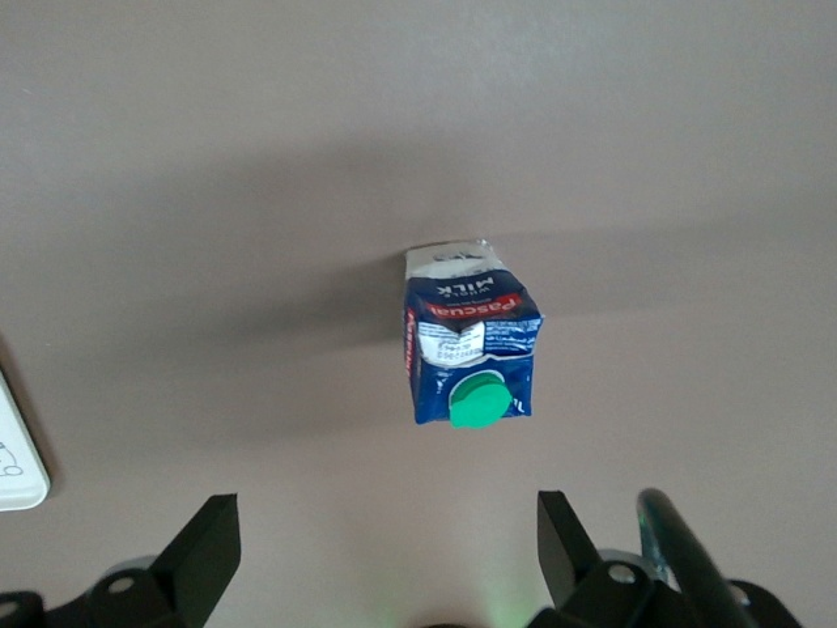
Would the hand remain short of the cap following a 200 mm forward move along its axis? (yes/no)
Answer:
no
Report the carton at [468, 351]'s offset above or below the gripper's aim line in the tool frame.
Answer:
31 mm up
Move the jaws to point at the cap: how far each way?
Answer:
40 mm right, 3 mm up
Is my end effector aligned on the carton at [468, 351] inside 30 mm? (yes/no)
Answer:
no
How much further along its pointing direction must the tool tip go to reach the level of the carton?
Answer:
about 97 mm
